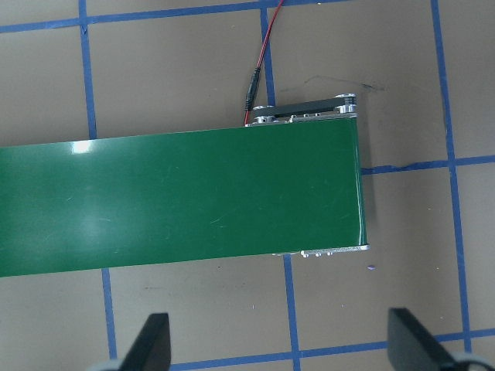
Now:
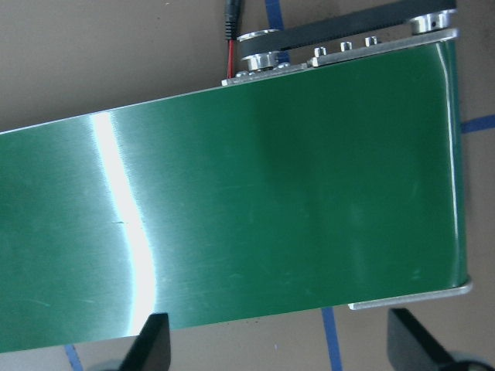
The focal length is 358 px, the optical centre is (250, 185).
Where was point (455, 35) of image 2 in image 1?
[355, 115]
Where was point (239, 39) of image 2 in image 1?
[254, 108]
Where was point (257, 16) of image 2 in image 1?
[262, 99]
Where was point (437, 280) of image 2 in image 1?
[350, 241]
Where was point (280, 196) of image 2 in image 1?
[268, 186]
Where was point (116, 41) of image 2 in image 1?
[183, 103]
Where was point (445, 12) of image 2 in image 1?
[351, 105]
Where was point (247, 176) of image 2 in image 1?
[252, 174]
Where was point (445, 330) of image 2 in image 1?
[365, 301]
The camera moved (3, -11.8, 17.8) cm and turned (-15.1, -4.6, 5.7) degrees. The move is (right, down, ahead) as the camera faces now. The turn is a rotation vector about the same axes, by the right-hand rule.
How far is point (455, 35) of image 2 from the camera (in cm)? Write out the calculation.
Match in image 1: (355, 115)
Lens distortion: small
With the camera's turn undone = (355, 115) rotated by (15.1, 4.6, -5.7) degrees = (386, -8)
Parallax in x = 386 - 455 = -69 px
Pixels from centre = 386 - 250 = 136 px
Depth = (focal length · move right - pixels from centre · move ahead) / parallax = (358 · 3 - 136 · 17.8) / (-69) = (1074 - 2420.8) / (-69) = -1346.8 / (-69) = 19.5 cm
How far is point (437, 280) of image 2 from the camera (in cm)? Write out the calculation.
Match in image 1: (350, 241)
Lens distortion: small
With the camera's turn undone = (350, 241) rotated by (15.1, 4.6, -5.7) degrees = (382, 134)
Parallax in y = 134 - 280 = -146 px
Pixels from centre = 134 - 185 = -51 px
Depth = (focal length · move down - pixels from centre · move ahead) / parallax = (358 · (-11.8) - (-51) · 17.8) / (-146) = (-4224.4 - (-907.8)) / (-146) = -3316.6 / (-146) = 22.7 cm
